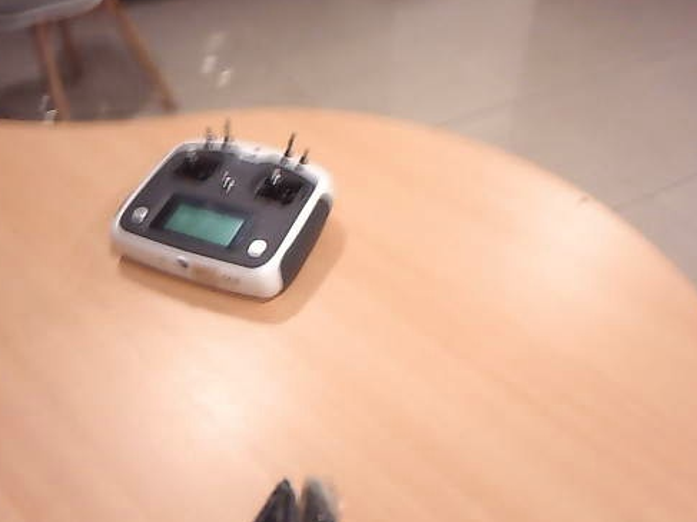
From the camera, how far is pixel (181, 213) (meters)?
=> Its depth is about 0.574 meters.
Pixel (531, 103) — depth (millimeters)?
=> Roughly 2314 millimeters from the viewpoint.
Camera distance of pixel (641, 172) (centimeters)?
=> Approximately 201.3 centimeters.
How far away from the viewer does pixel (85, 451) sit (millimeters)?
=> Around 459 millimeters.
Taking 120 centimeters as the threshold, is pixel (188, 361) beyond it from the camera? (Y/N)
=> N
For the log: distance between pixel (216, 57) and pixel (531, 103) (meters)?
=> 1.236 meters or so.
